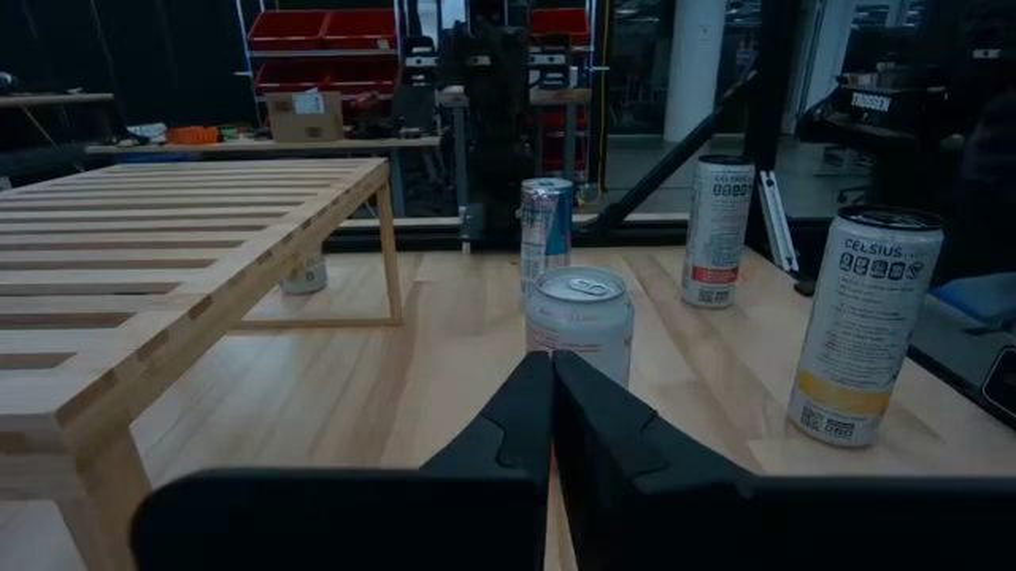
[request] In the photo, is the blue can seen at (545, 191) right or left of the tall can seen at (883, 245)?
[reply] left
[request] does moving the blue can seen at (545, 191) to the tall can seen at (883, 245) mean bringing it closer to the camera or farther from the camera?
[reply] closer
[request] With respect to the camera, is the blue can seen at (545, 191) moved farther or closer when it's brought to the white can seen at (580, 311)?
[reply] closer
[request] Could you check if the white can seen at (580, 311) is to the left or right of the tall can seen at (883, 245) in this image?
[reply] left
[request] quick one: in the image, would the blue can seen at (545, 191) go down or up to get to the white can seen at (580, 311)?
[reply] down
